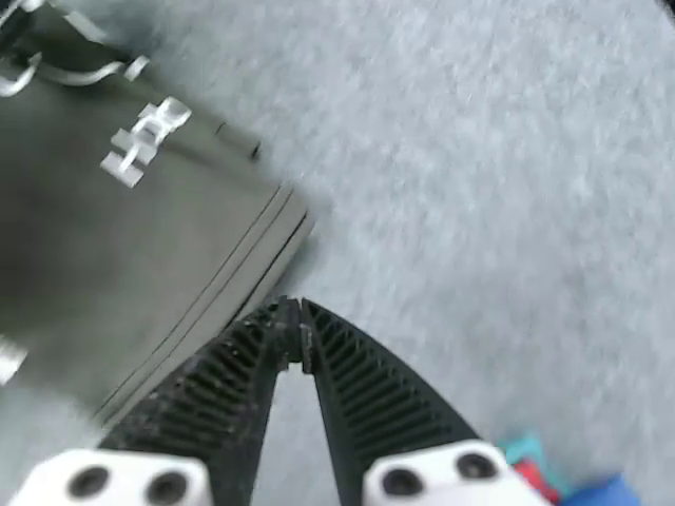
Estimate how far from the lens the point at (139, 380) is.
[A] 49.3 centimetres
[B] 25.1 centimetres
B

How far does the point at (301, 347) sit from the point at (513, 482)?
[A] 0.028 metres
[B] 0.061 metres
B

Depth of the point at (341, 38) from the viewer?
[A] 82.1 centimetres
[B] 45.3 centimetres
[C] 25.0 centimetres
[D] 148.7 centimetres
C

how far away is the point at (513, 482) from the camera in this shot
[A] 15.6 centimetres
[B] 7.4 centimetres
B

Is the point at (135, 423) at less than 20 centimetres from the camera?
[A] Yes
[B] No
A

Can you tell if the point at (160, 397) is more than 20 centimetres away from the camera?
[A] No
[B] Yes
A

